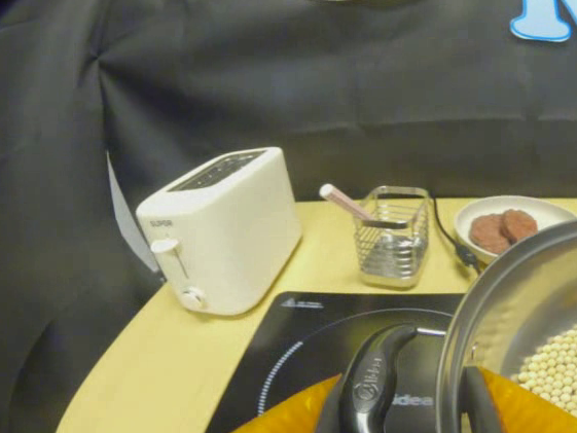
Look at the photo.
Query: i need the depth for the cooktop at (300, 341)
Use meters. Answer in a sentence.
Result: In this image, the depth of the cooktop at (300, 341) is roughly 0.28 m.
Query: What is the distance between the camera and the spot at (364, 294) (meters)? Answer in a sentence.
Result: The spot at (364, 294) appears at a camera distance of 0.32 m.
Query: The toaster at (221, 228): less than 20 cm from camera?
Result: No.
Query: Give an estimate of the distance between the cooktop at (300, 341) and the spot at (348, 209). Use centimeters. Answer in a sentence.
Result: The straight-line distance between the cooktop at (300, 341) and the spot at (348, 209) is 18 cm.
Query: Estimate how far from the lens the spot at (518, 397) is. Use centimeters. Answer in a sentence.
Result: The depth of the spot at (518, 397) is 8 cm.
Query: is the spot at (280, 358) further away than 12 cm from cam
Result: Yes.
